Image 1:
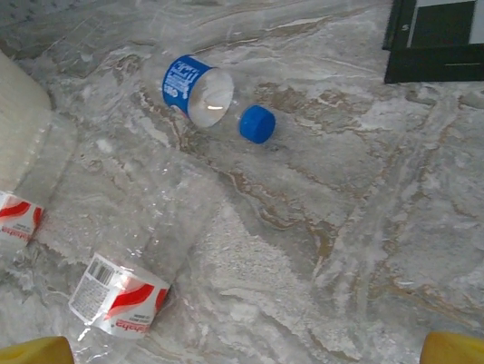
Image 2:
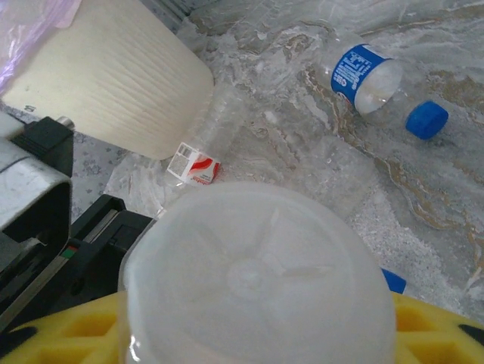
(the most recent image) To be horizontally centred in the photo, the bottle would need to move left.
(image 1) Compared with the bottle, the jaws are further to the right in the image.
